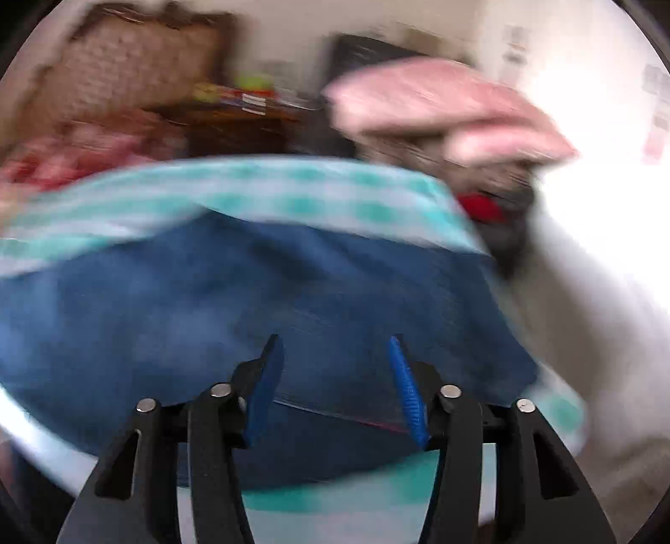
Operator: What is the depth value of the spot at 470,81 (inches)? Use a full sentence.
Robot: Looking through the camera, the spot at 470,81 is about 20.8 in away.
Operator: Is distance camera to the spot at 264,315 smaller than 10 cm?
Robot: No
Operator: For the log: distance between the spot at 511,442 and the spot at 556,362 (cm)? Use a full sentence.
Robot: The 3D distance between the spot at 511,442 and the spot at 556,362 comes to 98.8 cm.
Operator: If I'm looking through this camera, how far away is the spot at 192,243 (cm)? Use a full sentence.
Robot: In this image, the depth of the spot at 192,243 is roughly 26.8 cm.
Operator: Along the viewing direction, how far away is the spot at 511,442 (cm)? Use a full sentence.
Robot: Looking through the camera, the spot at 511,442 is about 5.3 cm away.
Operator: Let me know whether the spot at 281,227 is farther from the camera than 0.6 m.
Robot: No
